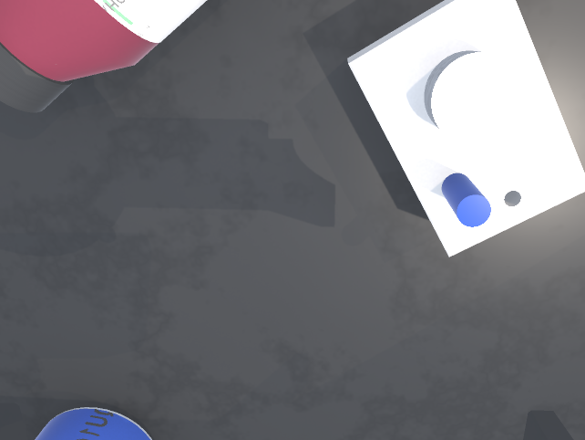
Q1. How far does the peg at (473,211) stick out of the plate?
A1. 2.2 cm

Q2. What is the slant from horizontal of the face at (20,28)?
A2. 27°

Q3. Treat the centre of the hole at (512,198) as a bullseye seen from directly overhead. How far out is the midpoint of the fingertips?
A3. 6.8 cm

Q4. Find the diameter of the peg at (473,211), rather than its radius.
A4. 0.8 cm

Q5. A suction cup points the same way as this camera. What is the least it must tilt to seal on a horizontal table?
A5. 20°

